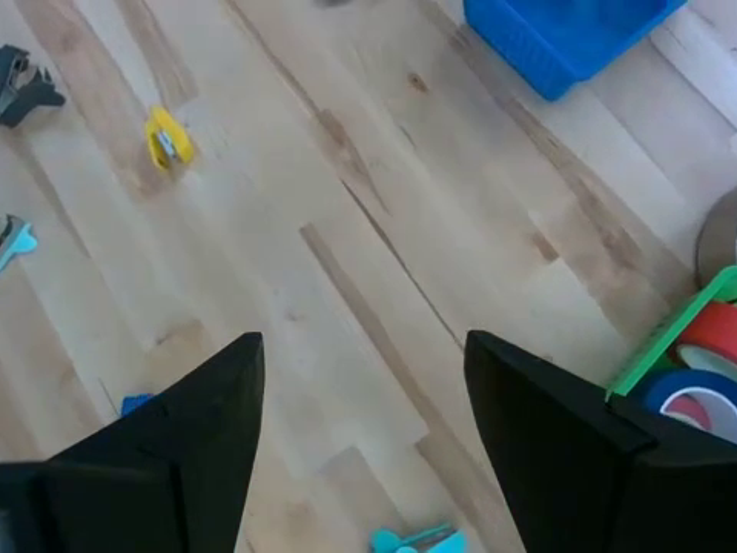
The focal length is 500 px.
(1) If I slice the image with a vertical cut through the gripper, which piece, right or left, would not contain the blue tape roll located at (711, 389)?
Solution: Left.
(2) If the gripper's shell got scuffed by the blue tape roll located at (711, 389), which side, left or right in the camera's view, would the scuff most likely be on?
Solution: Right.
